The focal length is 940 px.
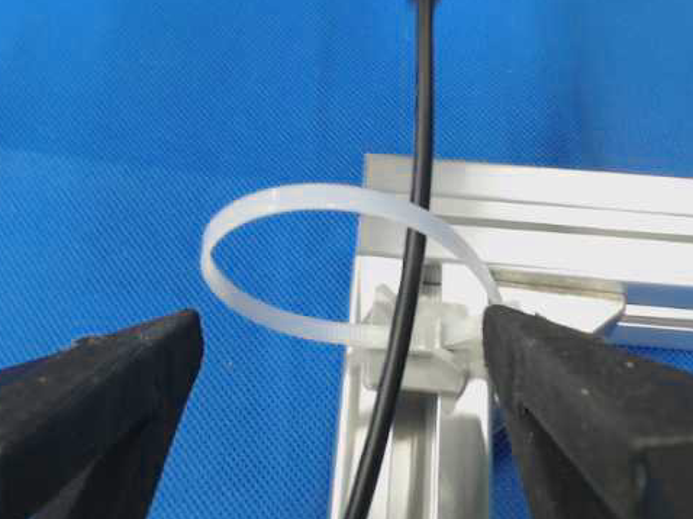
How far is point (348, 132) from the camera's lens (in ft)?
0.851

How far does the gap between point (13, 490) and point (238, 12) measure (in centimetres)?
22.3

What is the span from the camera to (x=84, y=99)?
26.6cm

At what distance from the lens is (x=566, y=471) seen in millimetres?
124

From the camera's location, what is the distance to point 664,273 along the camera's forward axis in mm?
196

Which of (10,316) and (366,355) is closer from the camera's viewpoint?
(366,355)

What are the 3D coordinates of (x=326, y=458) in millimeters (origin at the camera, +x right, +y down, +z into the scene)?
(-4, 44, 205)

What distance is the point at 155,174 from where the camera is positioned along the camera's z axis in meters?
0.248

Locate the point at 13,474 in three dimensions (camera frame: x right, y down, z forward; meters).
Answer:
(-0.030, 0.019, 0.085)

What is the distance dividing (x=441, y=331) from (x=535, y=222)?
38 millimetres

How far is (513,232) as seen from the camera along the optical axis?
202 millimetres

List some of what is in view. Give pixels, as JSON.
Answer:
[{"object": "wire", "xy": [424, 110]}]

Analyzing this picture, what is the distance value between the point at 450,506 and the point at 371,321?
0.039 m

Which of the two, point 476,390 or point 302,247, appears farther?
point 302,247

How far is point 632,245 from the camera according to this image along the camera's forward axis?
7.87 inches

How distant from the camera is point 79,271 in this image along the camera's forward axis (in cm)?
23.1

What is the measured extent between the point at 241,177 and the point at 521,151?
7.6 cm

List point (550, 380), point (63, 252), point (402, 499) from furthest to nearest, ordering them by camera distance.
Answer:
point (63, 252), point (402, 499), point (550, 380)
